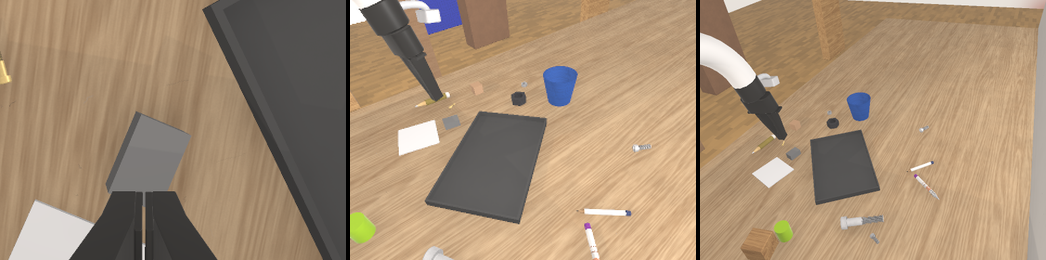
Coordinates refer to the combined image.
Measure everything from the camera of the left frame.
Q1. At what distance from the camera does the surface at (6, 76) appear? I need it in cm. No need to be exact.
A1. approx. 22 cm

Q2. Is the block at (148, 157) more distant from the camera than 9.7 cm? Answer yes or no.
A2. yes

Q3. What's the range from the camera to the surface at (249, 26)? I need it in cm. No need to be exact.
A3. approx. 24 cm

Q4. Estimate the true distance between the surface at (28, 198) and the block at (148, 157). I need it in cm. No need to be exact.
A4. approx. 6 cm

Q5. Work out how far the surface at (313, 81) is from the camera's viewpoint. I need it in cm. No need to be exact.
A5. approx. 25 cm

